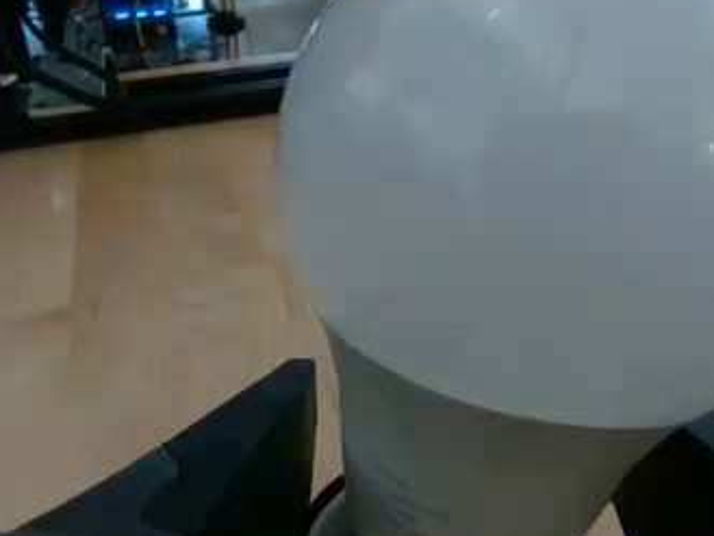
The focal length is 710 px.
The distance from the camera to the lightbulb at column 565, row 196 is 5 cm.
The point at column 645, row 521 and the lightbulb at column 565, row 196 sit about 6 cm from each other.
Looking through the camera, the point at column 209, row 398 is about 25 cm away.
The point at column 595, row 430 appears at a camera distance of 6 cm.
